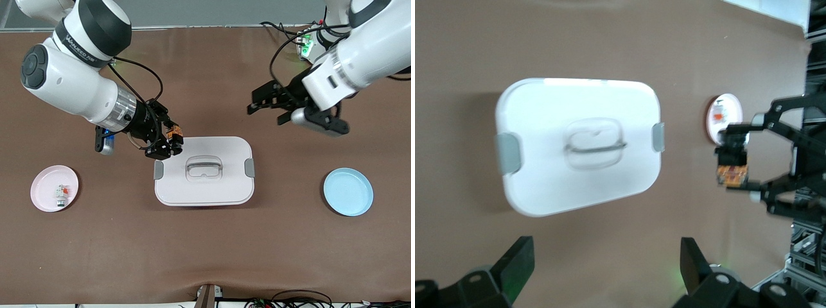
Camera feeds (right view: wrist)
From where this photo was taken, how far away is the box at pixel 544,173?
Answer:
around 43.2 cm
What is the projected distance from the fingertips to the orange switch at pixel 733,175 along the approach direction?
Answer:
around 11.3 cm
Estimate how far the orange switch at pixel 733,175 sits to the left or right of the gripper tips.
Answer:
right: 13.2 cm
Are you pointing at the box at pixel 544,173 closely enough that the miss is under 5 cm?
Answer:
no
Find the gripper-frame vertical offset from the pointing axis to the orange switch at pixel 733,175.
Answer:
up: 3.3 cm
